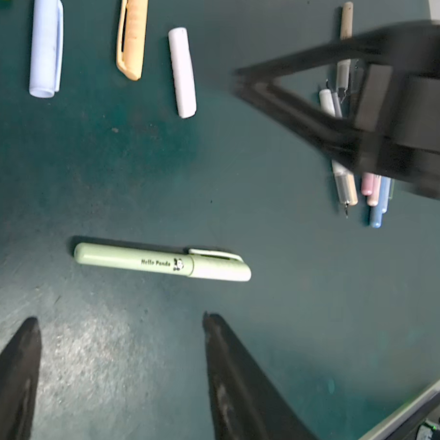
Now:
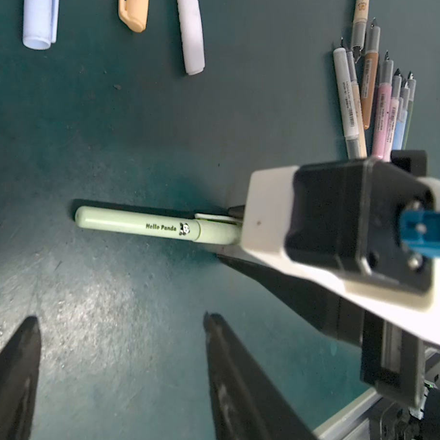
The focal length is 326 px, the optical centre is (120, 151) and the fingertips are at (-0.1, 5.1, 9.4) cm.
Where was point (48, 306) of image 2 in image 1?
[46, 340]
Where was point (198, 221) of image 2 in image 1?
[192, 257]
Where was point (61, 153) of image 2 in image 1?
[61, 192]
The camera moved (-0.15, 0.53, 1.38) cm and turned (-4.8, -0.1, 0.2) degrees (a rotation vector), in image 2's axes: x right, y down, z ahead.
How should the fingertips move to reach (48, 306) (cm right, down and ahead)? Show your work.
Match in image 1: (46, 340)
Lens distortion: small
With the camera's turn undone = (46, 340) rotated by (4.8, 0.1, -0.2) degrees = (50, 305)
Disparity in x = 50 - 48 = 2 px, too small to triangulate
Depth by eye ≈ 16.2 cm
Right of the camera ≈ -3.6 cm
Down from the camera ≈ 7.2 cm
Offset = (right, down, depth) - fingertips = (-3.6, 7.2, 16.2) - (-0.1, 5.1, 9.4) = (-3.5, 2.1, 6.8) cm
Between the fingers? no
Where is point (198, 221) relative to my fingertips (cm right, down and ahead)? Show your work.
Match in image 1: (192, 257)
Lens distortion: small
With the camera's turn undone = (192, 257) rotated by (4.8, 0.1, -0.2) degrees = (191, 227)
Disparity in x = 191 - 198 = -7 px, too small to triangulate
Depth by eye ≈ 20.3 cm
Right of the camera ≈ 4.9 cm
Down from the camera ≈ 4.1 cm
Offset = (right, down, depth) - fingertips = (4.9, 4.1, 20.3) - (-0.1, 5.1, 9.4) = (5.0, -1.0, 10.9) cm
Between the fingers? no
